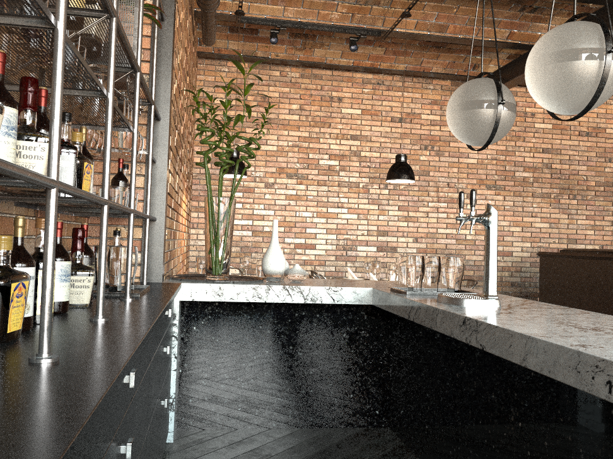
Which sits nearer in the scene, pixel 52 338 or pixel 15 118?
pixel 15 118

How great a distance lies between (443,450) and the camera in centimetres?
275

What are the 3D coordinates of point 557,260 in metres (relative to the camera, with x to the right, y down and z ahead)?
(2.84, 0.35, 6.36)

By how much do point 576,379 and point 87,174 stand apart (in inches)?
65.1

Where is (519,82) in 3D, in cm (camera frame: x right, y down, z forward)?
(265, -183, 697)

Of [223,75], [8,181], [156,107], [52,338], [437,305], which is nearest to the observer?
[8,181]

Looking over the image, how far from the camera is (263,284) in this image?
3.26 metres

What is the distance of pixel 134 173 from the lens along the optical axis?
223cm

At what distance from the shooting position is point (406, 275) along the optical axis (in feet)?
10.1

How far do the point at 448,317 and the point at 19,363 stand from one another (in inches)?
65.0

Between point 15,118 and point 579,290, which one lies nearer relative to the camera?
point 15,118

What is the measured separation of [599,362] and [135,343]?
114 centimetres

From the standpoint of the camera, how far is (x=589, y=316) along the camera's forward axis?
2.29m

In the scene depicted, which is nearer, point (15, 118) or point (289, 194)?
point (15, 118)

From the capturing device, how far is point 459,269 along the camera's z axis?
3075 mm

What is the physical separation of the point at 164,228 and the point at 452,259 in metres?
1.62

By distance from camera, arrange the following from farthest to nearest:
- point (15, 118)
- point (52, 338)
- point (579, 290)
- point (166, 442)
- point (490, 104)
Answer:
1. point (579, 290)
2. point (166, 442)
3. point (490, 104)
4. point (52, 338)
5. point (15, 118)

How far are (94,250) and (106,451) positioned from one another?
1.34 meters

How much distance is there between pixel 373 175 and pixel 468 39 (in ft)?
7.21

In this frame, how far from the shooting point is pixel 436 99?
7.87 m

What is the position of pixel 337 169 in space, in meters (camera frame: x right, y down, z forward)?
(0.43, -0.82, 7.62)

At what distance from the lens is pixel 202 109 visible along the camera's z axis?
288 inches

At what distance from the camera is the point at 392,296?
9.79ft
